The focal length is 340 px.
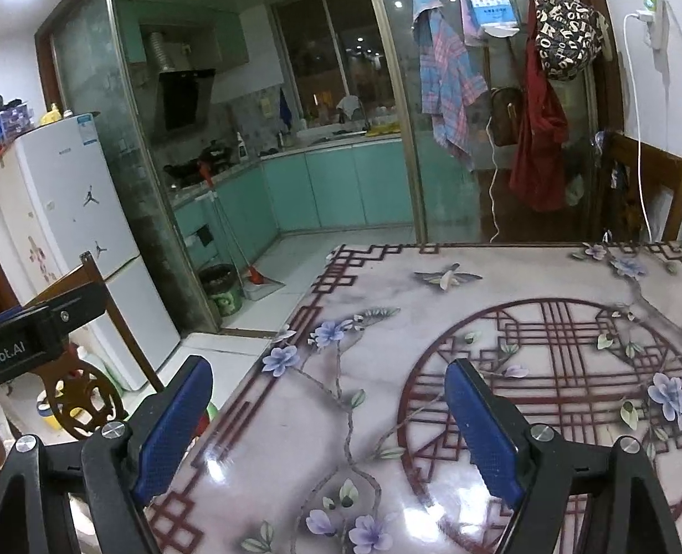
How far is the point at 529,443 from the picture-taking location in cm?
7.5

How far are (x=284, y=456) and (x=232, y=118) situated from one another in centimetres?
349.5

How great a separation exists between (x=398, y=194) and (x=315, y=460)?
247.1 cm

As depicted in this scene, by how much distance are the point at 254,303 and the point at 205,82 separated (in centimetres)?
189.1

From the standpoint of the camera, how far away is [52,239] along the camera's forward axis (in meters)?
1.108

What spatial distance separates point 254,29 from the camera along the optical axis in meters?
2.601

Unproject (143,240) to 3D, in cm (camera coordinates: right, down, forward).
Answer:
(-113.4, -20.6, 172.4)

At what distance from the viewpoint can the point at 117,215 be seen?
147.3cm

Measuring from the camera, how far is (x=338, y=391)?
432mm

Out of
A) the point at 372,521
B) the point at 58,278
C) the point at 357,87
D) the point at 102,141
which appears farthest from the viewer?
the point at 357,87

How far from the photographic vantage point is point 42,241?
1112 mm

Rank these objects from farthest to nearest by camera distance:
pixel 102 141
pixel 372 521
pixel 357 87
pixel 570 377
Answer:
pixel 357 87 → pixel 102 141 → pixel 570 377 → pixel 372 521

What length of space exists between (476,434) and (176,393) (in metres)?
0.096

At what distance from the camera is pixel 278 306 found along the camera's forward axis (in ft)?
6.762

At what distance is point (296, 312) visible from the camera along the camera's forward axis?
24.22 inches

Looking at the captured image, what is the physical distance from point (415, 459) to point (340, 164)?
2.531m

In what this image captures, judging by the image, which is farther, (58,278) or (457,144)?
(58,278)

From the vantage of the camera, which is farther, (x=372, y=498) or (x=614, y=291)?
(x=614, y=291)

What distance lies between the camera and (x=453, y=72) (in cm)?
87.0

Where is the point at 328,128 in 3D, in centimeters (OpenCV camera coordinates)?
(-10.3, -137.4, 294.9)

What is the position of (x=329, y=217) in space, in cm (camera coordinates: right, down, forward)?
(-9.3, -50.6, 289.5)

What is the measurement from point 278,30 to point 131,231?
7.838 ft

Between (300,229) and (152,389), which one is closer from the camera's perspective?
(152,389)
